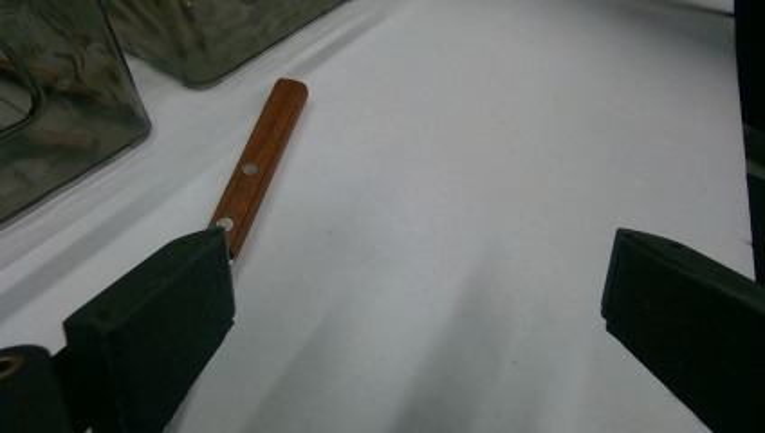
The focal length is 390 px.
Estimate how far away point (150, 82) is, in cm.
19.1
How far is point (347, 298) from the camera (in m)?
0.138
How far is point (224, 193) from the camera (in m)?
0.147
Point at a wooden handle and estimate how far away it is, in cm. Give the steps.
Pixel: (262, 154)
Edge pixels: (240, 158), (273, 173)
Span in the image = sqrt((273 - 240)**2 + (173 - 158)**2) = 36 px
Physical span ~ 1.4 cm
Depth = focal length * physical span / span in the image = 390 * 1.4 / 36 = 15.2 cm
